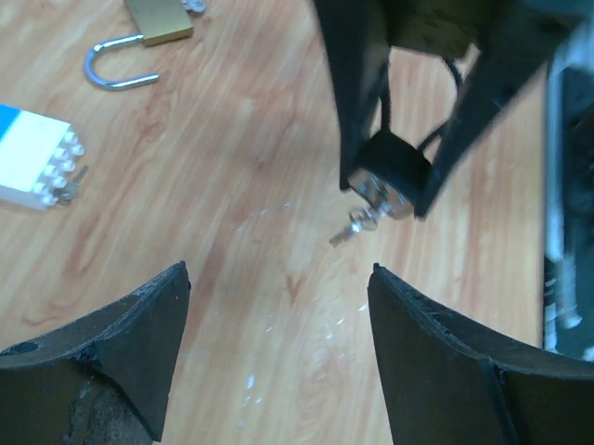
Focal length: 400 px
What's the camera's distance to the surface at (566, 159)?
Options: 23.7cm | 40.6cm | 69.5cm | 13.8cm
40.6cm
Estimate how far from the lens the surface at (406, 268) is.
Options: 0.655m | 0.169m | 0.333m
0.333m
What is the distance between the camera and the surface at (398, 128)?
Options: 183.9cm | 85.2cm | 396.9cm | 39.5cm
39.5cm
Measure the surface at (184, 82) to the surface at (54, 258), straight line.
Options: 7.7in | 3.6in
7.7in
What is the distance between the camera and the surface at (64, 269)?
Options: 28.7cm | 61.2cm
28.7cm
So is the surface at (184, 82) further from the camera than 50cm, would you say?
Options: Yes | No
No
